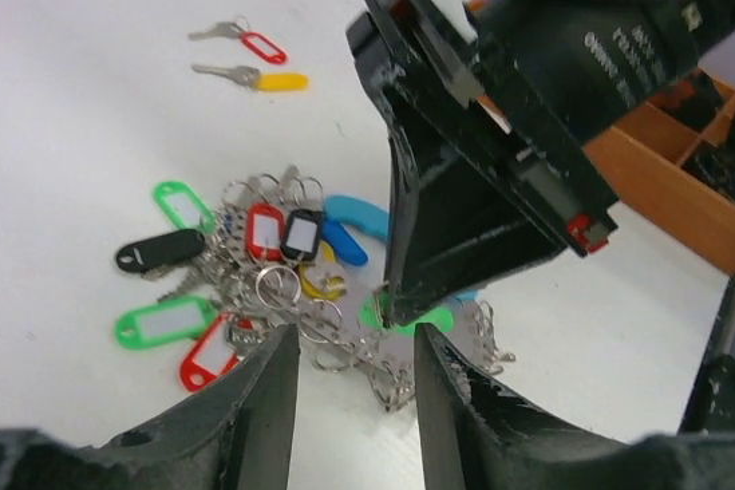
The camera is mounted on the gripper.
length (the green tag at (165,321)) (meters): 0.050
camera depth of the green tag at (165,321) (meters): 0.262
